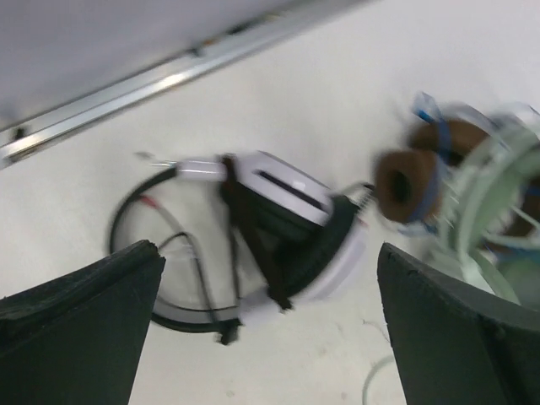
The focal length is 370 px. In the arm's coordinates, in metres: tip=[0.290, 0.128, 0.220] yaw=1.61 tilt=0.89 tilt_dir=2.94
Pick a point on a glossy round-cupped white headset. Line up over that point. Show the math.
Glossy round-cupped white headset: at (294, 190)
Spot straight below the gripper: (213, 219)
Gap right in the picture ≈ 0.050 m
Gap up in the picture ≈ 0.027 m
Picture right, in the arm's axes = (cos(yaw), sin(yaw)) = (cos(1.61), sin(1.61)) = (-0.039, 0.999)
Picture up, in the arm's axes = (-sin(yaw), cos(yaw)) = (-0.999, -0.039)
Move = gap right × picture right + gap up × picture up = 0.050 × (-0.039, 0.999) + 0.027 × (-0.999, -0.039) = (-0.029, 0.049) m
Goal = tip + move = (0.290, 0.128) + (-0.029, 0.049) = (0.261, 0.177) m
Length of the move = √((-0.029)² + 0.049²) = 0.057 m
Lined up to begin with (within 0.02 m)? 0.057 ≥ 0.02, so no
